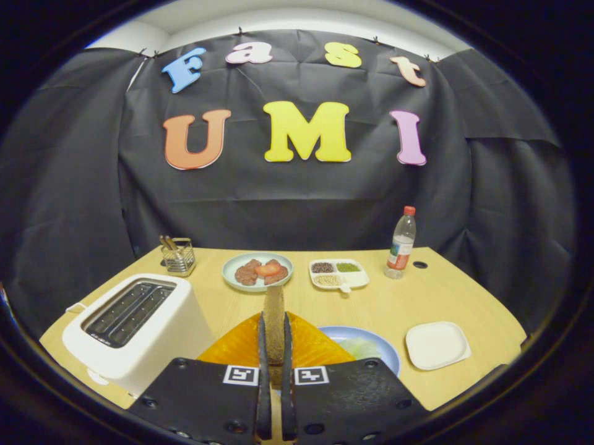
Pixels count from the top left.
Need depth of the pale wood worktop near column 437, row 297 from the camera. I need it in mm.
399 mm
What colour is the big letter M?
The letter M is yellow.
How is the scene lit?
Brightly, with dark fisheye edges.
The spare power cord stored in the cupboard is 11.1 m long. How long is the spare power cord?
The spare power cord is 11.1 m long.
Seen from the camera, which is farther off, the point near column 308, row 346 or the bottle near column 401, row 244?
The bottle
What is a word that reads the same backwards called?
It is called a palindrome.
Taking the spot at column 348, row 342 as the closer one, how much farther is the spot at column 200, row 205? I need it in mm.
479 mm
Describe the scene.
A gripper holds a flat, brown, bread-like item over a pale wooden table set with a white toaster, plates of food, a divided tray and a plastic bottle. Behind the table hangs a dark cloth with colourful letters on it.
